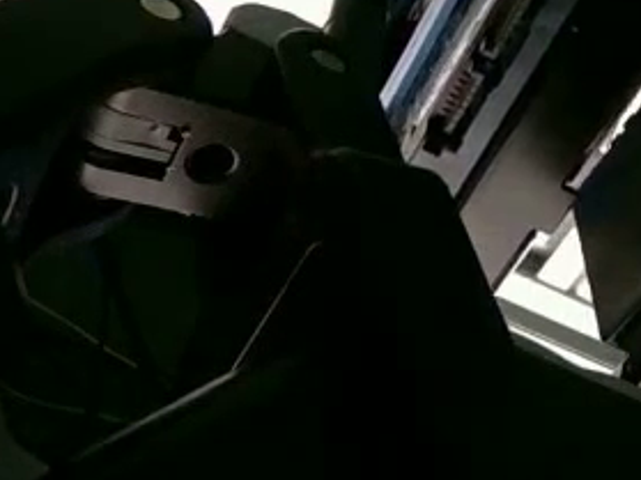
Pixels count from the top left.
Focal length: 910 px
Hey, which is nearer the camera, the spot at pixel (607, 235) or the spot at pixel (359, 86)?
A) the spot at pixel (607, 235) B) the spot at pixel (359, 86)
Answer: B) the spot at pixel (359, 86)
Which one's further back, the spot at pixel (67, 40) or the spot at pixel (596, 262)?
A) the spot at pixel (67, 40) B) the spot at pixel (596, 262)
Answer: B) the spot at pixel (596, 262)
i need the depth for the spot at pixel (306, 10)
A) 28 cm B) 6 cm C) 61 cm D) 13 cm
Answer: A) 28 cm
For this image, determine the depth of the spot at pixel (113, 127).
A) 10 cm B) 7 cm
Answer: A) 10 cm
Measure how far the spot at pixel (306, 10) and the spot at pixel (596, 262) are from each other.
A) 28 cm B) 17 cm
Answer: B) 17 cm
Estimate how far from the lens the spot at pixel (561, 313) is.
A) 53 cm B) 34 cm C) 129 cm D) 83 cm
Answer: B) 34 cm
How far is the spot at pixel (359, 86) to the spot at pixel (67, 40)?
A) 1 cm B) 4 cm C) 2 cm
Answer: B) 4 cm
